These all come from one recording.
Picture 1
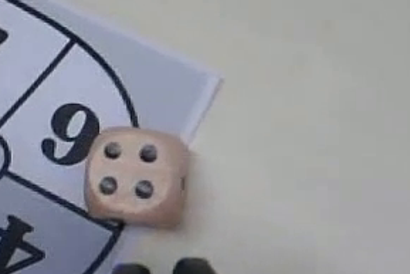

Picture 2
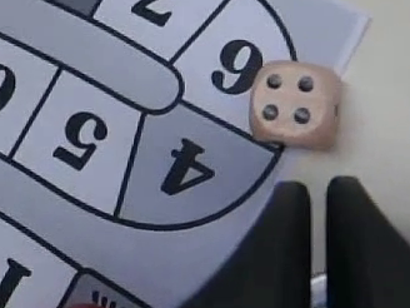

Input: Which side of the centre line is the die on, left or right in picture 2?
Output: right
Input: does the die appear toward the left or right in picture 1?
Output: left
